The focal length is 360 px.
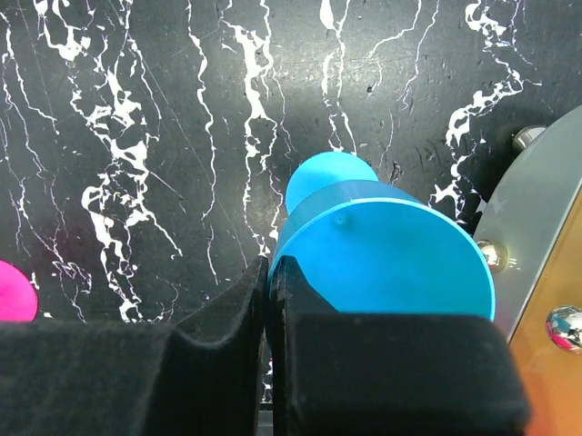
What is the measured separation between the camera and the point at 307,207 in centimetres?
13.9

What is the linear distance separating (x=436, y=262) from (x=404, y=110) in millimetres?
151

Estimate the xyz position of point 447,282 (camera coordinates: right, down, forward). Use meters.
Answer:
(0.062, 0.024, 0.142)

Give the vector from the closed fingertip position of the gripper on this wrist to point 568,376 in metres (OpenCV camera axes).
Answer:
(0.135, 0.055, 0.013)

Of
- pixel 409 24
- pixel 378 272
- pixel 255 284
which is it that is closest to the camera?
pixel 255 284

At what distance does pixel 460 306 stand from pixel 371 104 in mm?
170

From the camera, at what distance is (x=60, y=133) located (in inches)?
10.52

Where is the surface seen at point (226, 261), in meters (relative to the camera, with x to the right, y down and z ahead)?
(-0.054, 0.033, 0.299)

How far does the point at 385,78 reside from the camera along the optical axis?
0.830ft

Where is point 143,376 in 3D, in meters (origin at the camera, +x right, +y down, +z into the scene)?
(-0.014, 0.014, 0.033)

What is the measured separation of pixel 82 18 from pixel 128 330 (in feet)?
0.94

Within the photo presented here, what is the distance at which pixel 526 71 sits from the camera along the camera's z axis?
250mm

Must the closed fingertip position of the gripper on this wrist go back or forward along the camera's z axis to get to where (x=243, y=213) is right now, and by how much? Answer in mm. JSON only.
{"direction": "forward", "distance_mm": 136}

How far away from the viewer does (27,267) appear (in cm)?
30.3

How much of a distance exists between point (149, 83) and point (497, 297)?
0.909ft

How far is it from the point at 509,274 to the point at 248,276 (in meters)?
0.18

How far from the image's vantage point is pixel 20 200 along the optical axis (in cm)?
28.4

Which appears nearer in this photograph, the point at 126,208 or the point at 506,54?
the point at 506,54

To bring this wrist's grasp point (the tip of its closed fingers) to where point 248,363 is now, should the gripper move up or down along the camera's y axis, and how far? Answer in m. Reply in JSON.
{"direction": "down", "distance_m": 0.019}

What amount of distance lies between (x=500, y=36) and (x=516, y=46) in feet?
0.04

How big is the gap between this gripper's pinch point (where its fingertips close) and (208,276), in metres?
0.17

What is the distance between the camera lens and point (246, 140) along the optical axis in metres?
0.27

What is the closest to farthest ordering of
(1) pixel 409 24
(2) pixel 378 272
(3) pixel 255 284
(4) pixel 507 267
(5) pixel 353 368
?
(5) pixel 353 368
(3) pixel 255 284
(2) pixel 378 272
(4) pixel 507 267
(1) pixel 409 24

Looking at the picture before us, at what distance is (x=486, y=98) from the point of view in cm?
25.6

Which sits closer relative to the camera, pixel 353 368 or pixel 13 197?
pixel 353 368

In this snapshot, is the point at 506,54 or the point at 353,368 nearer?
the point at 353,368

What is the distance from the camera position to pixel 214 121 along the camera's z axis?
0.26 meters
